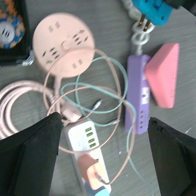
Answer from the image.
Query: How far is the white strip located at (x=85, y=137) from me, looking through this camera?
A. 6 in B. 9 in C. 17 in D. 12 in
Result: D
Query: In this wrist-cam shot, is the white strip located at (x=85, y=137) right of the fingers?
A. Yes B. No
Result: B
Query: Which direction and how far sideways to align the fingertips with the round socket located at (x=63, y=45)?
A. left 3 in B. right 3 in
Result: A
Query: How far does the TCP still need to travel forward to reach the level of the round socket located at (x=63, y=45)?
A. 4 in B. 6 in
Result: B
